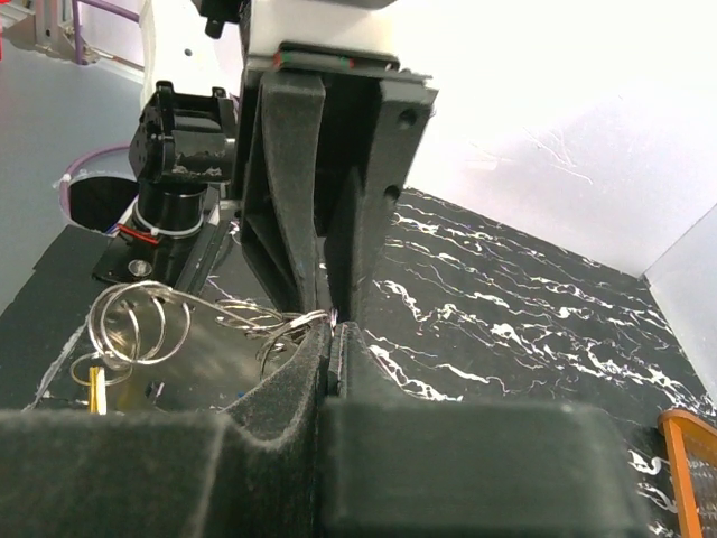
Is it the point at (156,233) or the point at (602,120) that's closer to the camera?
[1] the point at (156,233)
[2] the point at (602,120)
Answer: [1] the point at (156,233)
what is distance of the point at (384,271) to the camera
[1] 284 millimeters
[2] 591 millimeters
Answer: [2] 591 millimeters
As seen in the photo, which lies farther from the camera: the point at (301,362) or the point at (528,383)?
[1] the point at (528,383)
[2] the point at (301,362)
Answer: [1] the point at (528,383)
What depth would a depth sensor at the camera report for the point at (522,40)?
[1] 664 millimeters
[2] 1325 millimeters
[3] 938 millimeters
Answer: [1] 664 millimeters
